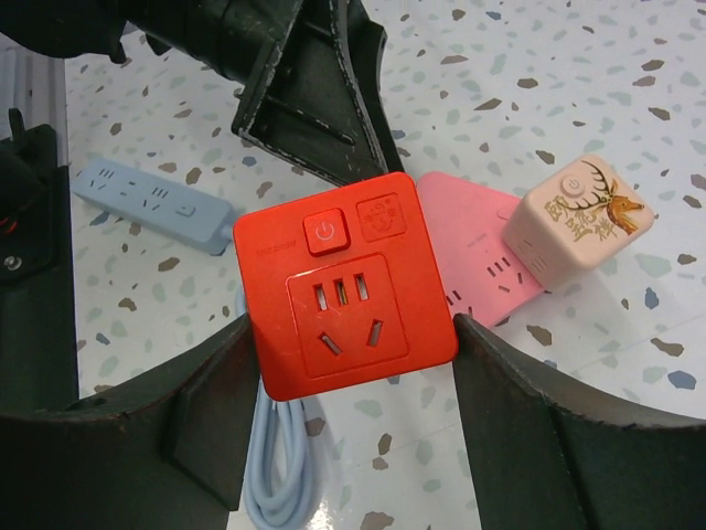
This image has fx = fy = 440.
Is the surface at (587, 399) set back farther from the camera than the bright red socket cube at (348, 282)? Return a boolean.
False

Is the surface at (51, 163) set back farther from the camera than the surface at (160, 293)? Return a boolean.
True

Is the surface at (321, 201) set back farther from the camera than the surface at (417, 451)? Return a boolean.
False

Is the surface at (10, 401) set back farther from the camera than the surface at (344, 245)? Return a boolean.
True

The bright red socket cube at (348, 282) from the surface at (321, 201), distance in inches? Leave out the unit.
1.0

